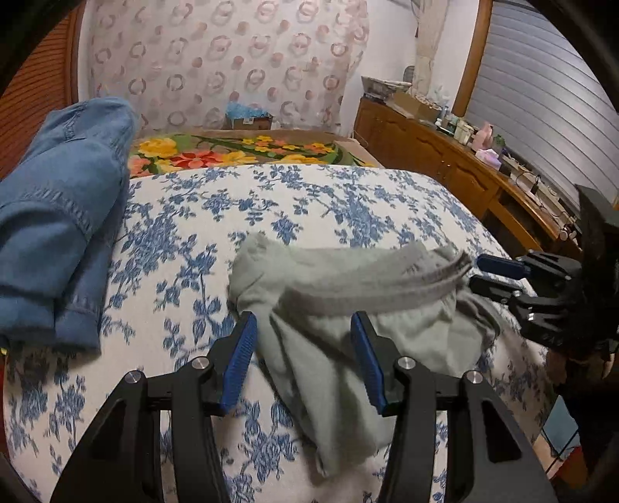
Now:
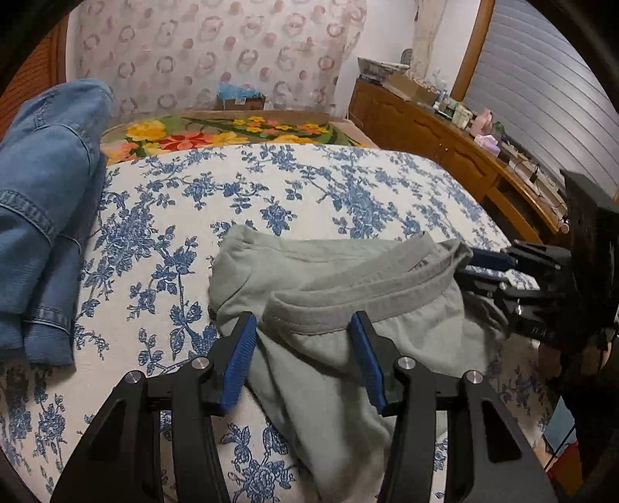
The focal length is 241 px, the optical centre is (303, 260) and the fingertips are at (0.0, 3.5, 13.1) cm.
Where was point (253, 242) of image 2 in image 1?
[266, 248]
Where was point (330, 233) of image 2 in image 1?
[332, 243]
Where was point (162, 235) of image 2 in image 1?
[185, 241]
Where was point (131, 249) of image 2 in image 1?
[157, 253]
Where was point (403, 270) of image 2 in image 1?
[397, 273]
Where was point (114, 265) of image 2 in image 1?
[141, 265]
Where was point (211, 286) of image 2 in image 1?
[230, 281]
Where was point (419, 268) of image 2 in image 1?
[412, 272]
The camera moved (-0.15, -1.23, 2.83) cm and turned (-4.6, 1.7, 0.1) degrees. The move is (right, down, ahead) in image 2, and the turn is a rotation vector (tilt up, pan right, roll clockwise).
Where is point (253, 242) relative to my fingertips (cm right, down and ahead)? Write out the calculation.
Same point in image 1: (266, 248)
Lens distortion: small
Without the rotation = (266, 248) rotated by (4.6, -1.7, -0.1) degrees = (258, 228)
Parallax in y = 228 - 242 = -14 px
Pixels from centre = 228 - 260 = -32 px
Depth = (focal length * move down - pixels from centre * move ahead) / parallax = (241 * (-1.23) - (-32) * 2.83) / (-14) = (-296.43 - (-90.56)) / (-14) = -205.87 / (-14) = 14.7 cm
Right of the camera = (x - centre x) * depth / focal length = (253 - 303) * 14.7 / 241 = -3.0 cm
Down from the camera = (y - centre y) * depth / focal length = (242 - 260) * 14.7 / 241 = -1.1 cm
Offset = (right, down, depth) - fingertips = (-3.0, -1.1, 14.7) - (0.0, 3.5, 13.1) = (-3.0, -4.6, 1.6) cm
Would the fingertips close on that exact spot? no
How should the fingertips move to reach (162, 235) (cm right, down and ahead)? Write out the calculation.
Same point in image 1: (185, 241)
Lens distortion: too large to triangulate
Estimated depth ≈ 16.6 cm
Right of the camera ≈ -11.2 cm
Down from the camera ≈ -2.0 cm
Offset = (right, down, depth) - fingertips = (-11.2, -2.0, 16.6) - (0.0, 3.5, 13.1) = (-11.2, -5.5, 3.5) cm
Would the fingertips close on that exact spot? no
